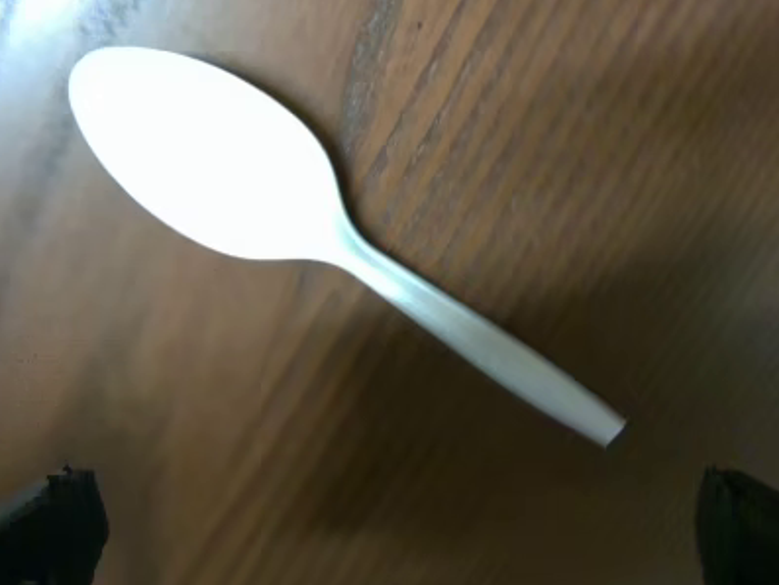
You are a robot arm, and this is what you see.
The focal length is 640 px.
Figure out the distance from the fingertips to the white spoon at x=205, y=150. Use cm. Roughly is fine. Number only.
9
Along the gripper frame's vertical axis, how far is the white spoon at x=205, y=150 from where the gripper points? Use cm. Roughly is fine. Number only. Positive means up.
3
